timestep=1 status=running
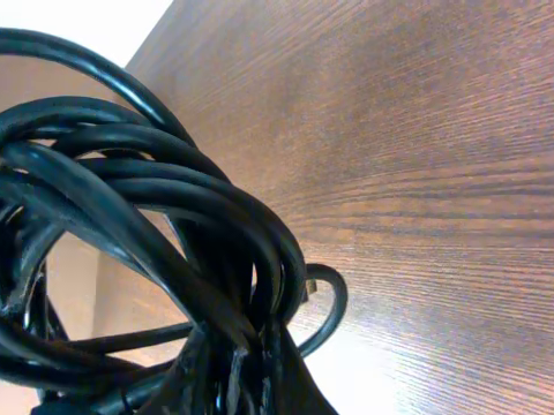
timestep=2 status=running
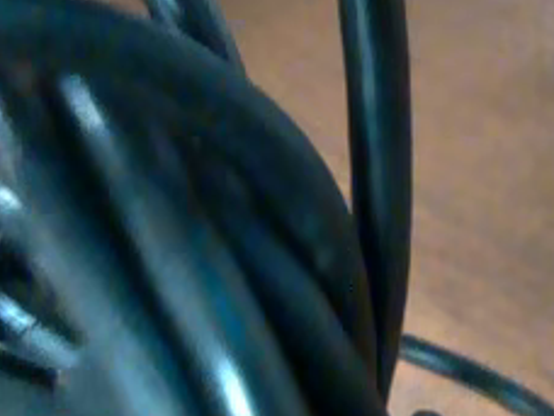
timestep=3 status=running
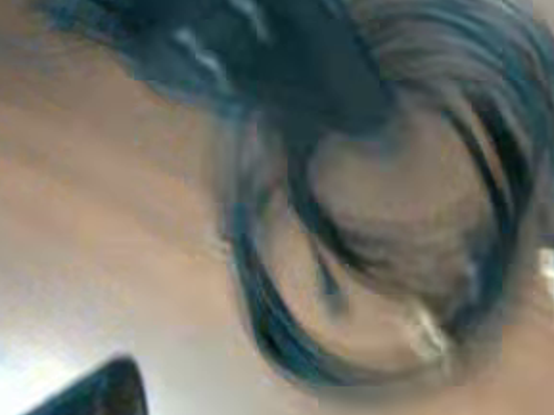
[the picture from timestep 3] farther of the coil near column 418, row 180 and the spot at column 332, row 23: the coil near column 418, row 180
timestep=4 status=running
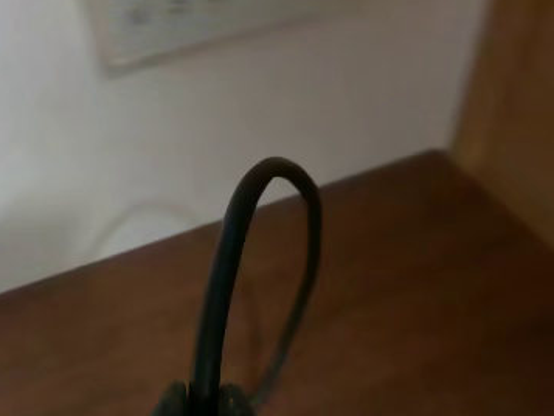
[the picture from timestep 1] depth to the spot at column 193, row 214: 0.087 m
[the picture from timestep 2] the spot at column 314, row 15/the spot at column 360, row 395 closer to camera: the spot at column 360, row 395
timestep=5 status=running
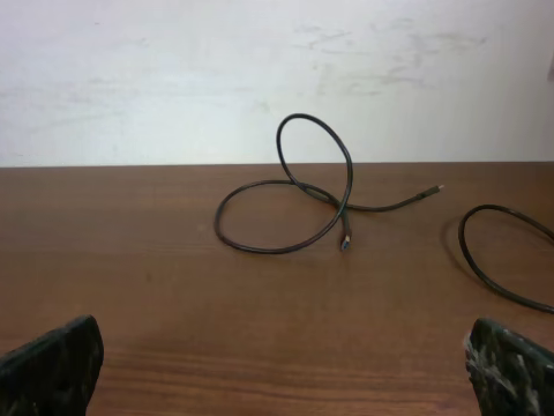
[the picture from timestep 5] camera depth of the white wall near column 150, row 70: 0.578 m
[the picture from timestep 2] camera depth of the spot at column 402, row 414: 0.332 m
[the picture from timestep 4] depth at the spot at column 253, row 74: 0.289 m
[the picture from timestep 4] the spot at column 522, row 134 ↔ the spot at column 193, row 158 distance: 0.215 m
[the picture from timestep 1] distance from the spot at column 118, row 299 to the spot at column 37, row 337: 0.687 m
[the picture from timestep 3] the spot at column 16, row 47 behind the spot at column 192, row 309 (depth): 0.257 m
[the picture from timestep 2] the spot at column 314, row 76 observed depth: 0.537 m
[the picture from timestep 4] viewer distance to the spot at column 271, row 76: 0.295 m
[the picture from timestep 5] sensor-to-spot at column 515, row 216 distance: 0.450 m
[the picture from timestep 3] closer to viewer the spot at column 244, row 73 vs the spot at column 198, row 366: the spot at column 244, row 73
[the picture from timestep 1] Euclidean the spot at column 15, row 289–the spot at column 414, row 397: 0.213 m
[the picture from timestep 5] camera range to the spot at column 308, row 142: 0.607 m
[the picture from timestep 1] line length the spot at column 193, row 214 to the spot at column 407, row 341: 0.183 m
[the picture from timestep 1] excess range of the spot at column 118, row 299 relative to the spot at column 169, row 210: 0.626 m
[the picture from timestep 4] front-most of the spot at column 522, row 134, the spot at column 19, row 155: the spot at column 19, row 155
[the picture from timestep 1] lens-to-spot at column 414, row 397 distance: 0.217 m
